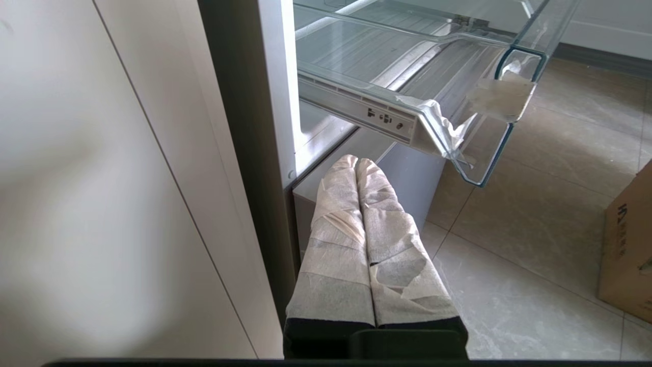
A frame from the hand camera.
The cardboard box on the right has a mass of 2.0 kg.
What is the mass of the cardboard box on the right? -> The cardboard box has a mass of 2.0 kg.
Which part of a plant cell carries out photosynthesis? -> The chloroplast
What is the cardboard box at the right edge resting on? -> The cardboard box is resting on the tiled floor.
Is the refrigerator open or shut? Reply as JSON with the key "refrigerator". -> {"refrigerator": "open"}
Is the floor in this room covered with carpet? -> No, the floor is tiled.
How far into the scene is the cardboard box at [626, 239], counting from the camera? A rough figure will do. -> Approx. 114 centimeters.
